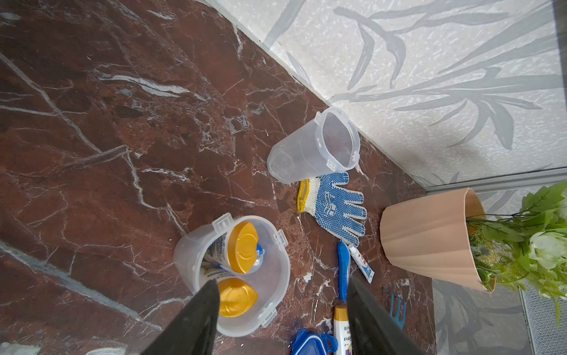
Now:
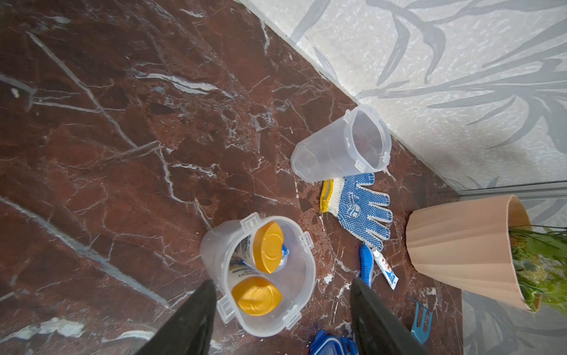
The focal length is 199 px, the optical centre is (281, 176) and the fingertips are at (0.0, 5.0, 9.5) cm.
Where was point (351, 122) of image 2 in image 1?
[321, 123]
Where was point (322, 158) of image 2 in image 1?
[297, 159]
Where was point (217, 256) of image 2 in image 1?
[190, 260]
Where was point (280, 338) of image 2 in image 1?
[261, 341]
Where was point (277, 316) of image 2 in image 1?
[252, 315]
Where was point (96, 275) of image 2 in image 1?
[55, 292]
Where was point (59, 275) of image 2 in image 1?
[10, 295]
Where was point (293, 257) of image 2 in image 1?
[268, 257]
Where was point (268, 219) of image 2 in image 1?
[241, 219]
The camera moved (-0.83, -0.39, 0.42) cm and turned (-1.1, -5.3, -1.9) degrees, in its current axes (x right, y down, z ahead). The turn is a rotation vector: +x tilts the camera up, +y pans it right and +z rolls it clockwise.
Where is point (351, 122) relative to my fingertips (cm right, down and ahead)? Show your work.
Same point in image 1: (321, 123)
Lens distortion: small
Without the rotation = (321, 123) rotated by (1.1, 5.3, 1.9) degrees = (343, 119)
Parallax in x = 343 - 351 = -8 px, too small to triangulate
Depth by eye ≈ 23.6 cm
Right of the camera ≈ 8.3 cm
Down from the camera ≈ -6.1 cm
Offset = (right, down, depth) - fingertips = (8.3, -6.1, 23.6) - (0.0, 5.0, 9.5) = (8.3, -11.1, 14.1) cm
Between the fingers? no
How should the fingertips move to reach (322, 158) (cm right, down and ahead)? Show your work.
Same point in image 1: (297, 159)
Lens distortion: small
Without the rotation = (297, 159) rotated by (1.1, 5.3, 1.9) degrees = (316, 156)
Parallax in x = 316 - 322 = -6 px, too small to triangulate
Depth by eye ≈ 27.9 cm
Right of the camera = (x - centre x) × depth / focal length = (322 - 281) × 27.9 / 199 = 5.7 cm
Down from the camera = (y - centre y) × depth / focal length = (158 - 176) × 27.9 / 199 = -2.5 cm
Offset = (right, down, depth) - fingertips = (5.7, -2.5, 27.9) - (0.0, 5.0, 9.5) = (5.7, -7.5, 18.4) cm
Between the fingers? no
